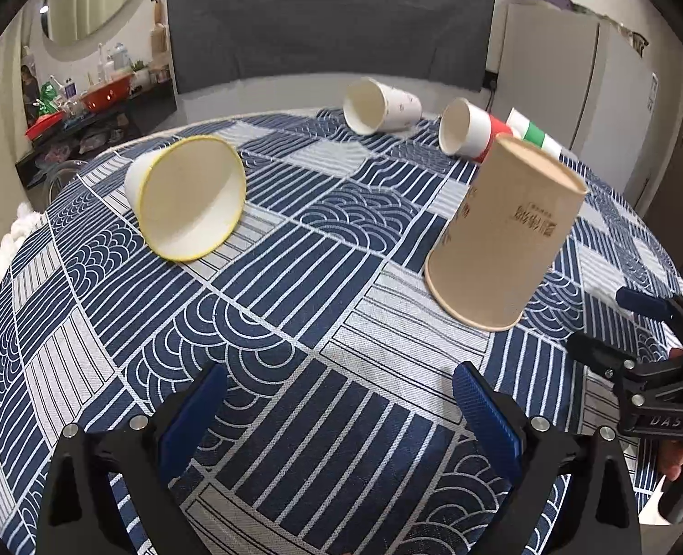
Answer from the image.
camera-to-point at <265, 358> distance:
122 mm
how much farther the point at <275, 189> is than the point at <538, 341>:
88 mm
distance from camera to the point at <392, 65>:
781 mm
